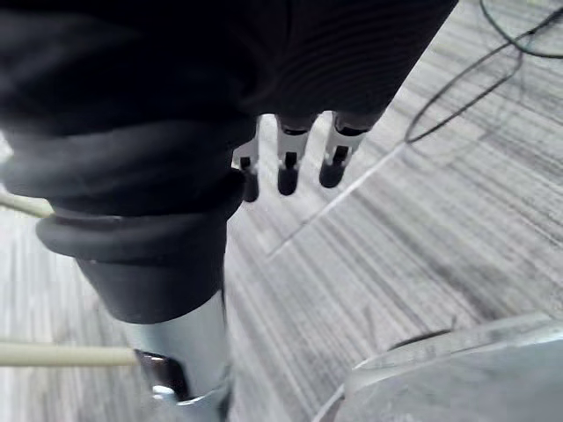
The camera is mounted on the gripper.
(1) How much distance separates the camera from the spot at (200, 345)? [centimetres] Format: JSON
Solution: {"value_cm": 7.2}
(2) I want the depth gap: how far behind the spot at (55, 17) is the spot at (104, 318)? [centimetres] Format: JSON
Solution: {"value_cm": 66.4}
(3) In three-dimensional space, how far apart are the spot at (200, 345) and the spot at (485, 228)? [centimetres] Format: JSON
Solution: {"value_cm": 43.7}
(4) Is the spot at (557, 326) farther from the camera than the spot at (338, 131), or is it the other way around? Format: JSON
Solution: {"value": "spot at (557, 326)"}
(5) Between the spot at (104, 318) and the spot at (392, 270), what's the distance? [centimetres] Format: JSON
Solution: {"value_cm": 71.5}
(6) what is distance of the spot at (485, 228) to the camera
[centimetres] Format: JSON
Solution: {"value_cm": 37.1}
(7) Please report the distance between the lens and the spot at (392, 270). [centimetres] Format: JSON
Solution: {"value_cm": 40.8}
